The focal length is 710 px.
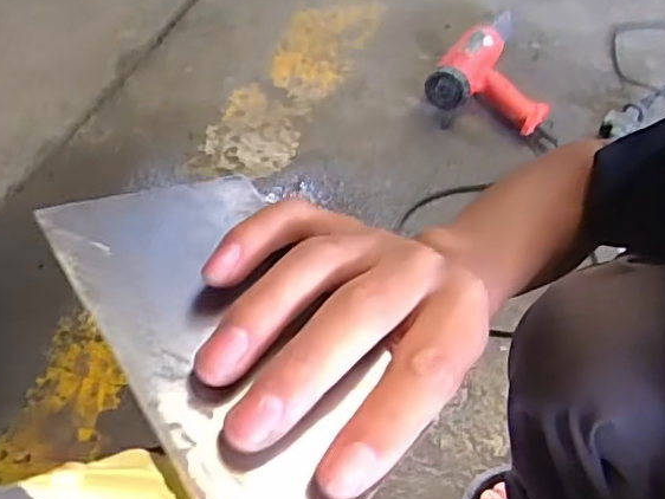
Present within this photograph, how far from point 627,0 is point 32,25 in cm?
115.3

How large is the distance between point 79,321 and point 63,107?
0.46 m

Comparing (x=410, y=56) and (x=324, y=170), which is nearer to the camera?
(x=324, y=170)

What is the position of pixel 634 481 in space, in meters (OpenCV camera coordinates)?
(0.143, 0.110, 0.334)

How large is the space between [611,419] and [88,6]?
1226mm

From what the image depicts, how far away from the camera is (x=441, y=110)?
45.17 inches

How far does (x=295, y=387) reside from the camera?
7.10 inches

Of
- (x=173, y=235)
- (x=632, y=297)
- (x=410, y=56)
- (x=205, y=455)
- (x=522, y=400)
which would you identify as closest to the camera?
(x=205, y=455)

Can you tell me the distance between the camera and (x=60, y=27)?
1.26m

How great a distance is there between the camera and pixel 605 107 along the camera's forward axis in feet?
3.76

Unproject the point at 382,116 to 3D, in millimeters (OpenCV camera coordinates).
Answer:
(85, -224, 1192)

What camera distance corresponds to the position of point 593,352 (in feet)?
1.06

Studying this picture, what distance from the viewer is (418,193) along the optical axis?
104.0 cm

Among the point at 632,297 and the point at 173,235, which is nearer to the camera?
the point at 173,235

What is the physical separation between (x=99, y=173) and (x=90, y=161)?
25 mm

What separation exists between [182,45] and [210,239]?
1.13m

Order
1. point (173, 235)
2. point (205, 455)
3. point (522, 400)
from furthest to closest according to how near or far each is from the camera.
point (522, 400), point (173, 235), point (205, 455)

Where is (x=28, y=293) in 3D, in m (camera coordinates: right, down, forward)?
(-0.395, 0.058, 0.926)

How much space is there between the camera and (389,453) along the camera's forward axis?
0.596 feet

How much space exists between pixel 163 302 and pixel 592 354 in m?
0.21

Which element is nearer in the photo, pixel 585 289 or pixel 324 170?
pixel 585 289

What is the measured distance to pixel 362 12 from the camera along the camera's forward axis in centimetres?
138.6

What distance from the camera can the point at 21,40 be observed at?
4.102 feet
